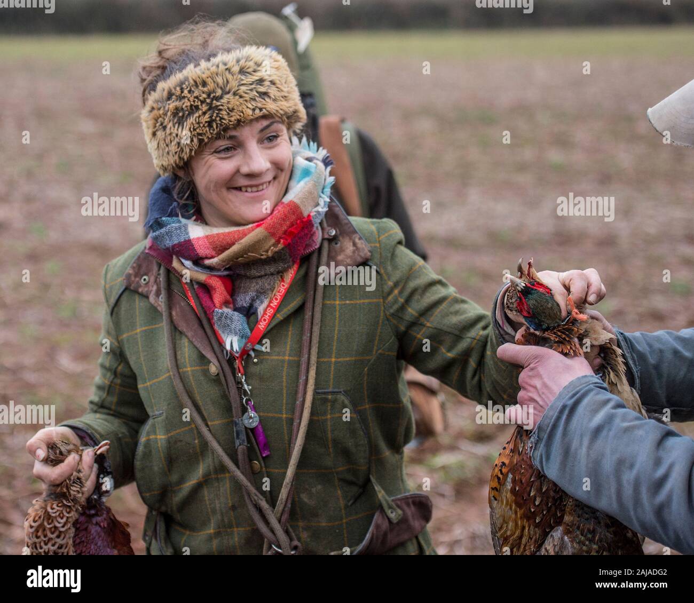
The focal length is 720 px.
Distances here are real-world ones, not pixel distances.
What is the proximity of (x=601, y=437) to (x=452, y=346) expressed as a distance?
711 mm

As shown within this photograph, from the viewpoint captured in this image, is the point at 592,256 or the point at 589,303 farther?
the point at 592,256

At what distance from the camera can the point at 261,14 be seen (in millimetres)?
4547

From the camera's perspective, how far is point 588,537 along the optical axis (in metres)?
2.17

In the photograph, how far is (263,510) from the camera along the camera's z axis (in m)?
2.45

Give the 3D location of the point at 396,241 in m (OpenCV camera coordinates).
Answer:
(0.18, -0.22, 2.64)

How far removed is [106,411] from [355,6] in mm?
39166

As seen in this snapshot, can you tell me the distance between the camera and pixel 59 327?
7637 mm

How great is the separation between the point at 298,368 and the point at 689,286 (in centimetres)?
655

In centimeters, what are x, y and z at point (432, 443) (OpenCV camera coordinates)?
(65, 107, 543)

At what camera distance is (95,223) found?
11.0 meters

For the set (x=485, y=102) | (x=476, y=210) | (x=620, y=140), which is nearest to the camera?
(x=476, y=210)

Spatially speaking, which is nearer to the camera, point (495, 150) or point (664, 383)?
point (664, 383)

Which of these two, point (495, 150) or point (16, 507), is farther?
point (495, 150)

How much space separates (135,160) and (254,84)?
12.5 meters

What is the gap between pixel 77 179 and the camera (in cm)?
1299

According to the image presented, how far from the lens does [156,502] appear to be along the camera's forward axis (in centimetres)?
263

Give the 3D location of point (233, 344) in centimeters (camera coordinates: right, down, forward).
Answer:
(-40, 15, 250)

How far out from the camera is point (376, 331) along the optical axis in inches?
100

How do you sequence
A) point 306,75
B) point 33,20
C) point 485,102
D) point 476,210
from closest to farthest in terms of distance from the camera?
1. point 306,75
2. point 476,210
3. point 485,102
4. point 33,20

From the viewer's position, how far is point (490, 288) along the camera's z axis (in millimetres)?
8086

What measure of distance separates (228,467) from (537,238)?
26.2ft

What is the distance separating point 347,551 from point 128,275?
1.31 metres
